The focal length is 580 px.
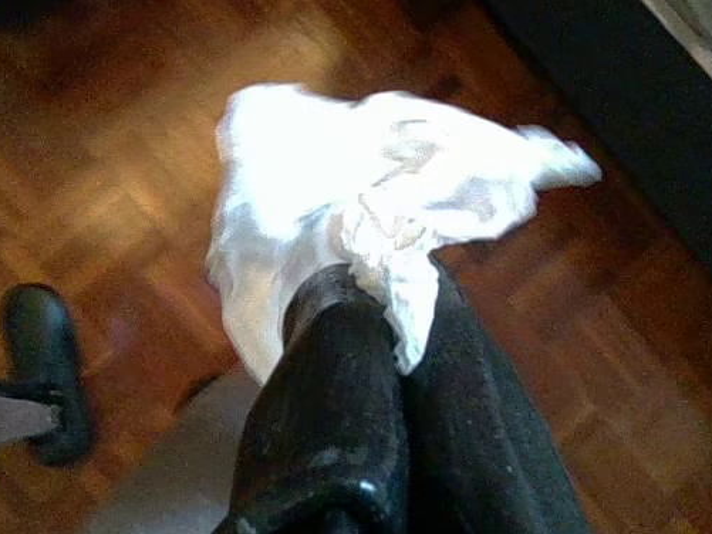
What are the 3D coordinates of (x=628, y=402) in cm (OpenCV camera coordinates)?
(34.1, 17.0, 72.8)

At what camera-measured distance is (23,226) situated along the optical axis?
25.25 inches

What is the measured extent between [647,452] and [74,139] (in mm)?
793

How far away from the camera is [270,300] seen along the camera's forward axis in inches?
4.51

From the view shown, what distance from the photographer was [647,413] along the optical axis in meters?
0.732

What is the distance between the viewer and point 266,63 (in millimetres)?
648

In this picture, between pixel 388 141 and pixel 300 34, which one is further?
pixel 300 34

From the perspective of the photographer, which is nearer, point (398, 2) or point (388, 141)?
point (388, 141)

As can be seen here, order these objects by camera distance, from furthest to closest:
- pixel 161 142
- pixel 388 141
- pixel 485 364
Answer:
1. pixel 161 142
2. pixel 388 141
3. pixel 485 364

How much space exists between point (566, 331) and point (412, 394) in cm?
70.1

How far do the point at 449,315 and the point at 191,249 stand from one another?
622mm

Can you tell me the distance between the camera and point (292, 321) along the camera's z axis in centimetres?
7.4

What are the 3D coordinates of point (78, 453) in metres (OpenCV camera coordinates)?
(-0.308, 0.207, 0.633)

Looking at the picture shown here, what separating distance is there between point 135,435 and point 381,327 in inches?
26.51

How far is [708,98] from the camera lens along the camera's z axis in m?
0.543

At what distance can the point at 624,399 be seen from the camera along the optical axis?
72.7cm

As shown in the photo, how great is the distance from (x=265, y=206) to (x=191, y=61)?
602 millimetres

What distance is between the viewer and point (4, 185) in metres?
0.637

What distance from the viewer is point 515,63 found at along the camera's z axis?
67.1 centimetres

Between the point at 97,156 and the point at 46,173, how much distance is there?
60 millimetres

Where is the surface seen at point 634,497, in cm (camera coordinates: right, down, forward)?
(35.0, 29.1, 73.6)

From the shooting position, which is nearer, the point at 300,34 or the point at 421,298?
the point at 421,298

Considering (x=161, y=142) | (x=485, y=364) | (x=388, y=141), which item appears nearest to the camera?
(x=485, y=364)
